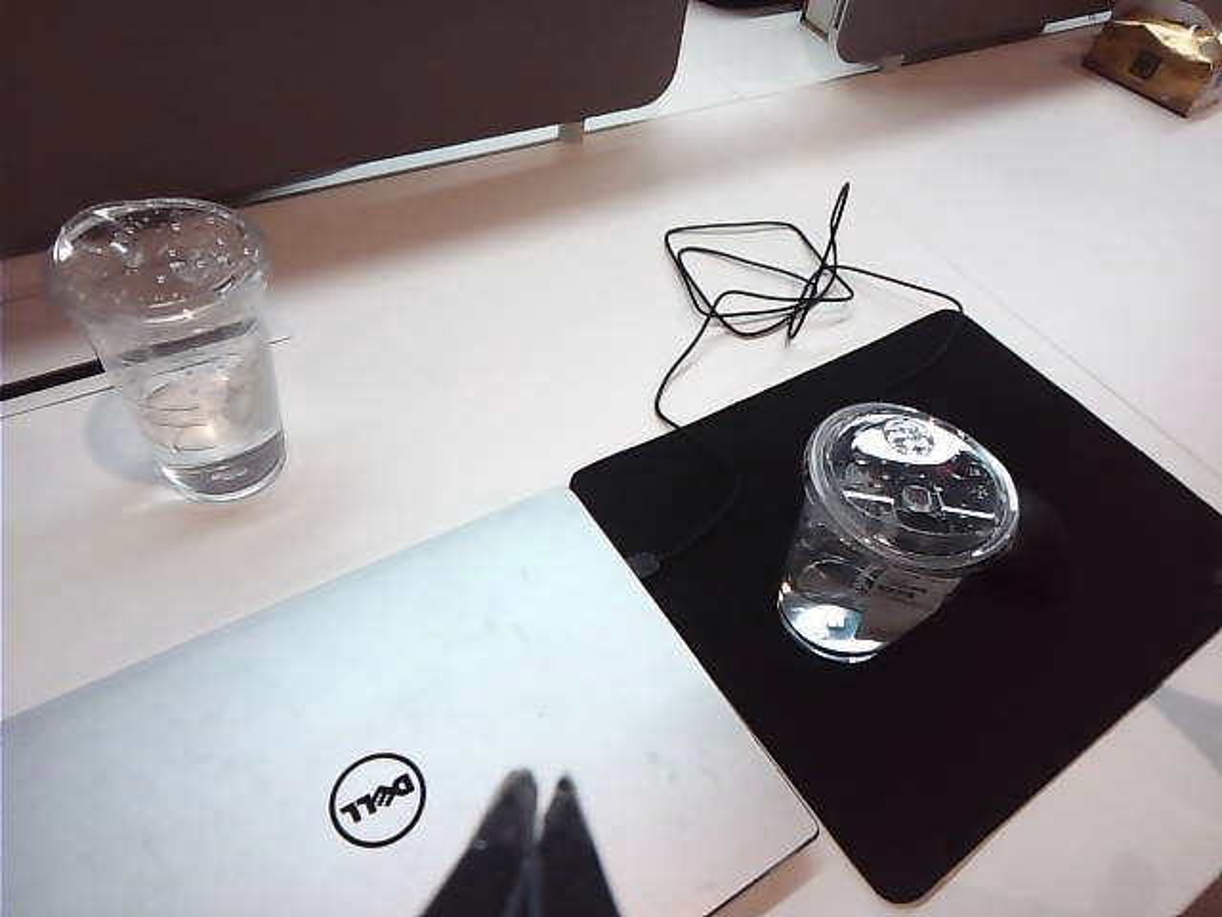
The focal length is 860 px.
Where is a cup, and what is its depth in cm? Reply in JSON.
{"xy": [163, 277], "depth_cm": 39.6}
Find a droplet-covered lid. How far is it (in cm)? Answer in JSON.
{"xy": [913, 491], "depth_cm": 39.3}
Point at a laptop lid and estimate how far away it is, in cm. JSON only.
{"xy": [210, 782], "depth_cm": 37.8}
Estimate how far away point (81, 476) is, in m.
0.49
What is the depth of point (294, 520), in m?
0.49
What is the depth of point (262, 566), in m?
0.47
